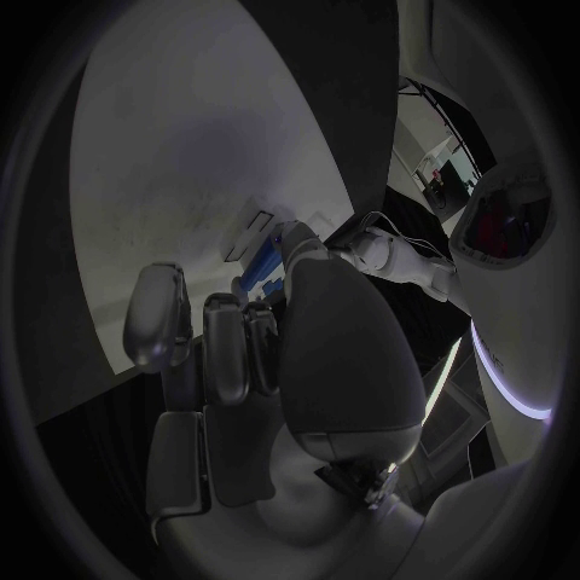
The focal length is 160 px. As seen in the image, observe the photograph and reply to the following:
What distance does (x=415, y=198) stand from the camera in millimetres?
1081

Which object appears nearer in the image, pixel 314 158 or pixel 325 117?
pixel 325 117

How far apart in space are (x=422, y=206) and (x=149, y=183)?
64.99 inches

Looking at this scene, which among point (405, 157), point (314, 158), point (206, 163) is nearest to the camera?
point (206, 163)

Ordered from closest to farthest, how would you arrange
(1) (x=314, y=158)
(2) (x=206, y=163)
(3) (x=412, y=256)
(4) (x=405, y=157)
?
(2) (x=206, y=163) < (1) (x=314, y=158) < (3) (x=412, y=256) < (4) (x=405, y=157)

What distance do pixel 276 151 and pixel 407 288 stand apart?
1373 mm

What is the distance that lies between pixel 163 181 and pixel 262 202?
77mm

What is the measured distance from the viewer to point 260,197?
0.385 ft

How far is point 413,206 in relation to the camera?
1029 millimetres

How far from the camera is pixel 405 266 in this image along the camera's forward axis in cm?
42.7

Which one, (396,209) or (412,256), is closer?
(412,256)

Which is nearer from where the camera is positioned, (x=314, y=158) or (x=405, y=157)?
(x=314, y=158)

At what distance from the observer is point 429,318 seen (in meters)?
1.038

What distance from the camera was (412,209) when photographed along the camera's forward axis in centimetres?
102.7

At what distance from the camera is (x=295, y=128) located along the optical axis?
0.082 metres

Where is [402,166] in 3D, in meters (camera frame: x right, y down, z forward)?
(1.046, -0.884, 1.071)

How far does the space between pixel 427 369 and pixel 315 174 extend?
5.453 feet

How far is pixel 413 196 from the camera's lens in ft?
3.551

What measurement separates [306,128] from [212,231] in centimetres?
8.8

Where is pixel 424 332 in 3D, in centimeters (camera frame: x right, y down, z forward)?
(114.8, 28.5, 104.0)

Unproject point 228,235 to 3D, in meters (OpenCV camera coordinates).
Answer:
(-0.047, -0.037, 0.129)

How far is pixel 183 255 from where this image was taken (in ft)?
0.363

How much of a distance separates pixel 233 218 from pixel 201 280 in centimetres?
7.1
